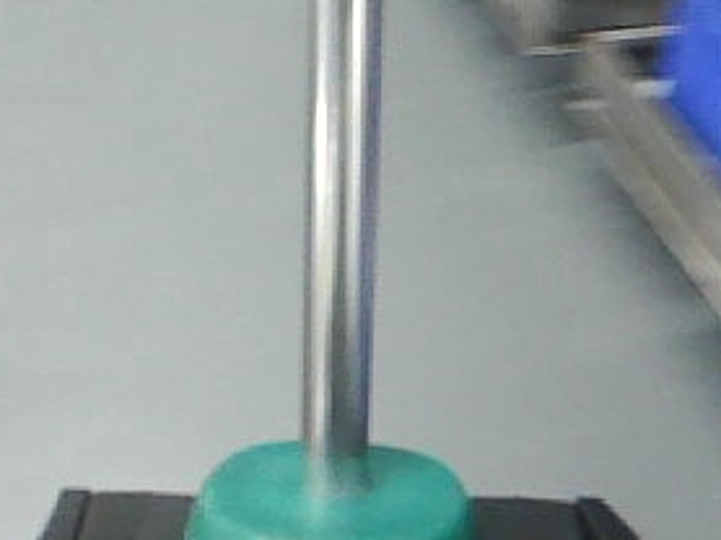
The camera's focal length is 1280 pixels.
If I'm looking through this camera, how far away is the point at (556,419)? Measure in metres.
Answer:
~1.59 m
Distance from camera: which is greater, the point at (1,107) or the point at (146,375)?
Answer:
the point at (1,107)
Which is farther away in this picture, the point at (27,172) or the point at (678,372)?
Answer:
the point at (27,172)
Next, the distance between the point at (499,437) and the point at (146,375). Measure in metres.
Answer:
~0.47 m
